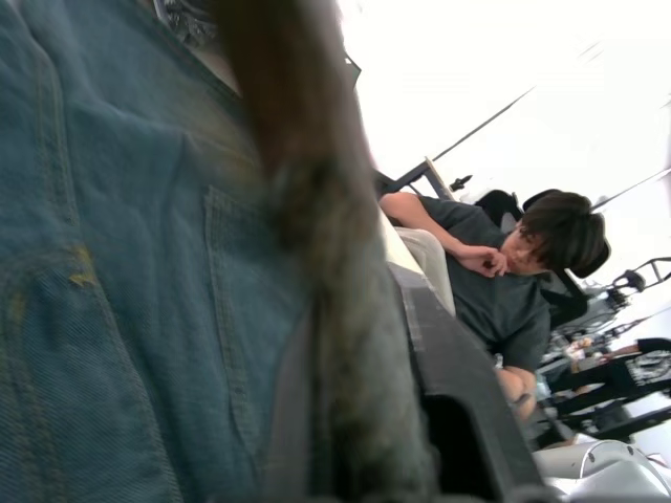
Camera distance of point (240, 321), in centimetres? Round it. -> 24 centimetres
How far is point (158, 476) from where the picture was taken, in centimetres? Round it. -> 15 centimetres
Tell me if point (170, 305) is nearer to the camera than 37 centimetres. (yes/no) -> yes
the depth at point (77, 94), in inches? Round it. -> 9 inches
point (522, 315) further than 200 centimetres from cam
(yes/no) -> no
